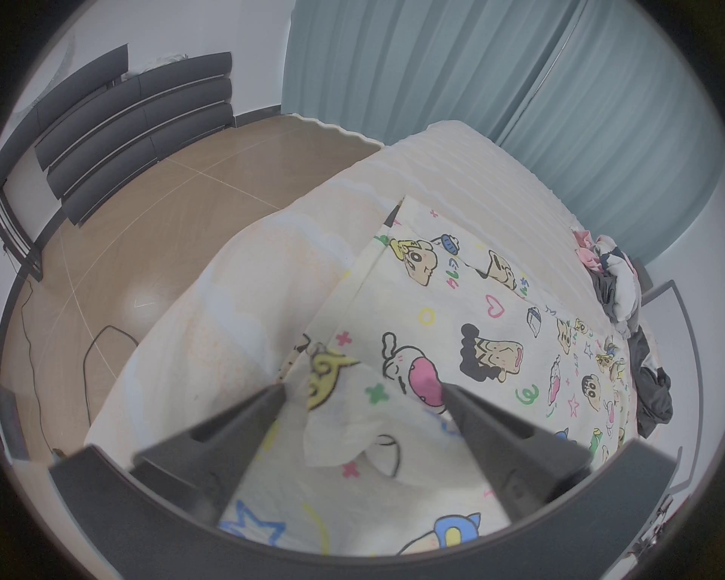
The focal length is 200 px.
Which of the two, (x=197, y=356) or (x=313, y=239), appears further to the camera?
(x=313, y=239)

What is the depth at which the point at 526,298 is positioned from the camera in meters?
0.16

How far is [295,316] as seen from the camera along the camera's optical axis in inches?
3.91

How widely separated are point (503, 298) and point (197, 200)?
102.7cm

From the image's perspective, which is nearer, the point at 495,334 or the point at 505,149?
the point at 495,334

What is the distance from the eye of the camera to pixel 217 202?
2.119ft

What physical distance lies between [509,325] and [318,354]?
0.479 feet

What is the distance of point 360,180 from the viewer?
19.1 centimetres

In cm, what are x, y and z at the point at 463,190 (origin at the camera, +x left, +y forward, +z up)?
(-15.0, 25.0, 14.7)

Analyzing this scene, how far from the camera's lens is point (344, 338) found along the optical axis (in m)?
0.10

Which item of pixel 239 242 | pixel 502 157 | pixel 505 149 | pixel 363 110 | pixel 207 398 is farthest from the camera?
pixel 363 110

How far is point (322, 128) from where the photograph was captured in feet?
4.13

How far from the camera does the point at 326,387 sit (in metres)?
0.08

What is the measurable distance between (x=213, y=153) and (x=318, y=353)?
1.40 m

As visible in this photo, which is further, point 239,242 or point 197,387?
point 239,242

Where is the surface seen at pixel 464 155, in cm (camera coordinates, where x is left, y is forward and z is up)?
(-24.3, 37.6, 32.1)

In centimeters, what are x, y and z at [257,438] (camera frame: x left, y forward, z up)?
(4.6, 6.6, -6.4)

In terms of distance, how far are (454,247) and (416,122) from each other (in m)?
1.43

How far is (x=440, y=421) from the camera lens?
0.08m

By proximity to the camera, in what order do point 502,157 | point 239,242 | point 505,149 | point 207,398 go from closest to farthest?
point 207,398 < point 239,242 < point 502,157 < point 505,149

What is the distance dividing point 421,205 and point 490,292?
10.0 centimetres

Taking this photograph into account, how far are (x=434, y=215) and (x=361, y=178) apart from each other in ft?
0.29

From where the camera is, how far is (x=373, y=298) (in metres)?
0.12
